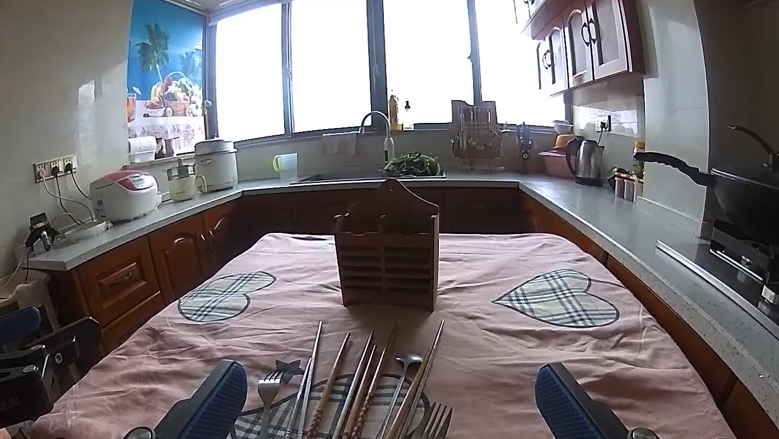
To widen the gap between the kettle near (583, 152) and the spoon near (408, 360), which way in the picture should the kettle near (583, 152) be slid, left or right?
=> Right.
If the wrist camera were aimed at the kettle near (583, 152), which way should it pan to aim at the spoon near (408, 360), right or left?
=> Left.
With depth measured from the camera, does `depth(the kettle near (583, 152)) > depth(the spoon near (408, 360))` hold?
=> Yes.
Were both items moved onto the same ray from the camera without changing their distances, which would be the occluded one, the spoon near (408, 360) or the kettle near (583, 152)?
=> The kettle.
